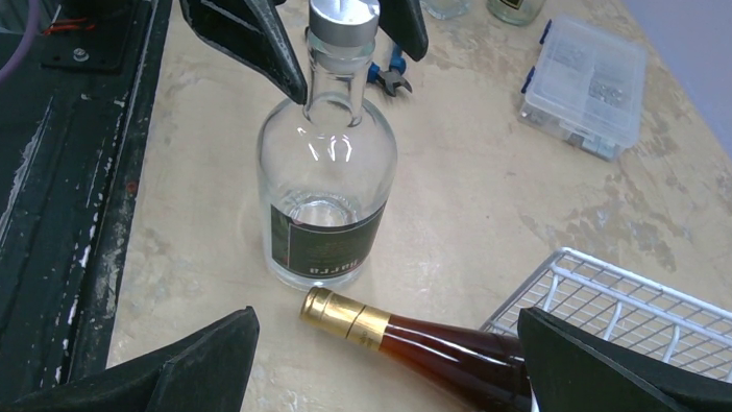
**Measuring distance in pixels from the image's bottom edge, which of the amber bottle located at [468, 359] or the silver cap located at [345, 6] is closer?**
The amber bottle

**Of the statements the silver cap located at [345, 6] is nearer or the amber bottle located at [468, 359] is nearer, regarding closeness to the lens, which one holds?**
The silver cap is nearer

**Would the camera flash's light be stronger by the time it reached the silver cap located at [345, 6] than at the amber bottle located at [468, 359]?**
Yes

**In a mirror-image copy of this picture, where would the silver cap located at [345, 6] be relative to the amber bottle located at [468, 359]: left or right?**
Right

